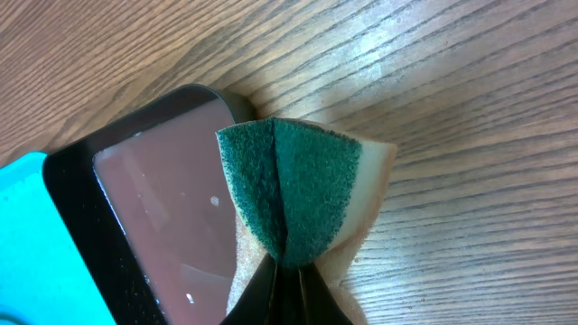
depth from camera for the surface at [165, 278]
In millimeters, please.
270 mm

Estimate the camera's range to the surface at [433, 241]. In millimeters, please.
184 mm

From the camera's point of view, is the surface at [566, 134] or the surface at [117, 41] farther away?
the surface at [117, 41]

Depth of the surface at [81, 236] from the viewer? In millimeters, please.
242 mm

